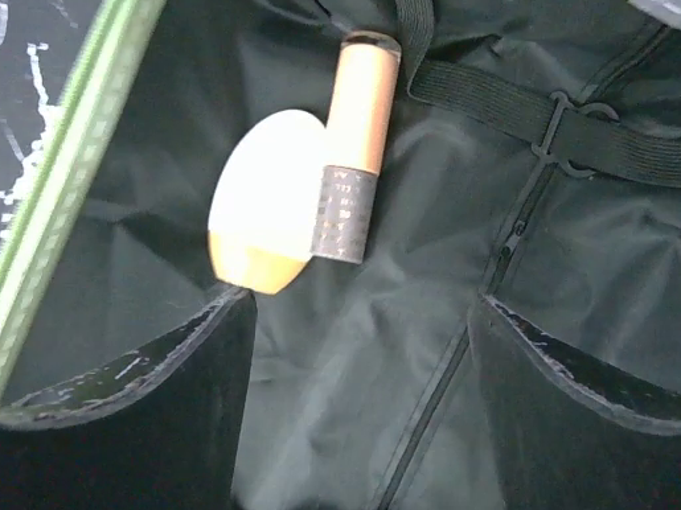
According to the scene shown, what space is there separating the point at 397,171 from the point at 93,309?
16.7 centimetres

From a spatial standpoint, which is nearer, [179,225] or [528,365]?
[528,365]

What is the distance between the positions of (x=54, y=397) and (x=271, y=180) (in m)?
0.203

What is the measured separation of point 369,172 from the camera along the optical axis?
260 mm

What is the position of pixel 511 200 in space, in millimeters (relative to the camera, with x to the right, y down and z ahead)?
(89, -29, 267)

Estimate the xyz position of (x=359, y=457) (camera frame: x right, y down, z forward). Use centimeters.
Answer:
(1.1, 11.4, 29.3)

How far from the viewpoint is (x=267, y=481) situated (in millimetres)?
300

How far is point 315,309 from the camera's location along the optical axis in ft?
0.943

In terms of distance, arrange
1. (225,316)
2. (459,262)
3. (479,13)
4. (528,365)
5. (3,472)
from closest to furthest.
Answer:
(3,472), (528,365), (225,316), (479,13), (459,262)

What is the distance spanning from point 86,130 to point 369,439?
8.24 inches

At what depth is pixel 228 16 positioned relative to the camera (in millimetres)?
242

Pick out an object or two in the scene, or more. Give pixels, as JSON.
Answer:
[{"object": "dark band", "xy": [344, 214]}]

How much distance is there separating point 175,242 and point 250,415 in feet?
0.355

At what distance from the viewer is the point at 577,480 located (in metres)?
0.073

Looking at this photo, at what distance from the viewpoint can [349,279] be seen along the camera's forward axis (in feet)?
0.921

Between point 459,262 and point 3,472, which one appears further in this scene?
point 459,262

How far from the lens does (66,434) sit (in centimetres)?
5.9

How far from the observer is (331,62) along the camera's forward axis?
273mm
